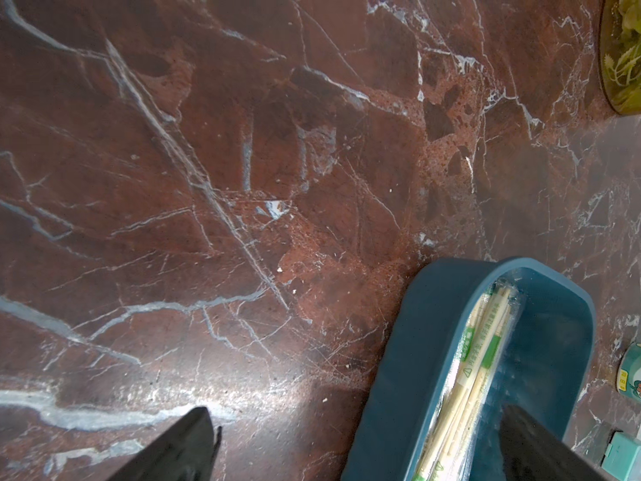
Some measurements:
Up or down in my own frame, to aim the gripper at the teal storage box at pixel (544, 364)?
down

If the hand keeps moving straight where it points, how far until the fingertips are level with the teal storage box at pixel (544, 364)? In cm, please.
about 12 cm

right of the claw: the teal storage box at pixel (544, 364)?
yes

